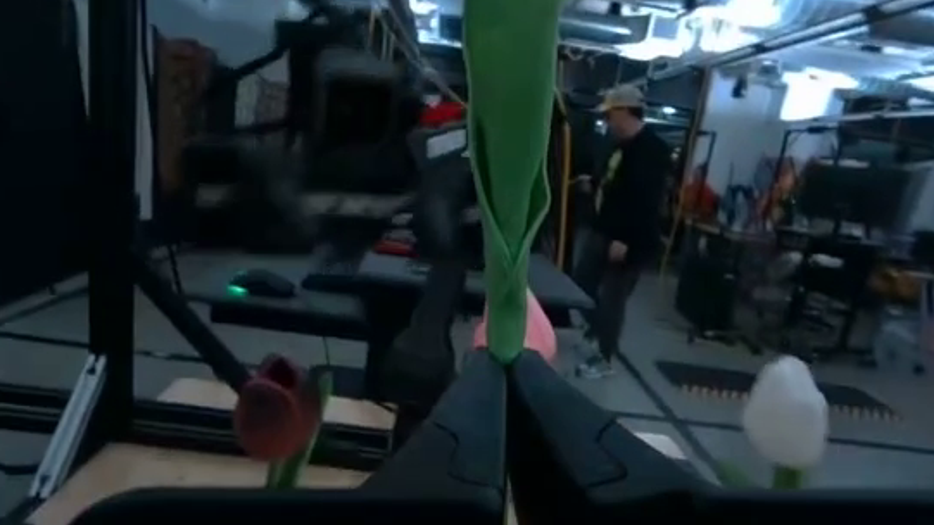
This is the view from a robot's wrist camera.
1. How wide is the dark red tulip where the fingers would close on it? Answer in centimeters. Reply in plain English.
I'd estimate 3.3 cm.
2. How far does the camera sit from the dark red tulip? Answer in centimeters. Reply in plain English.
About 20.2 cm from the camera.
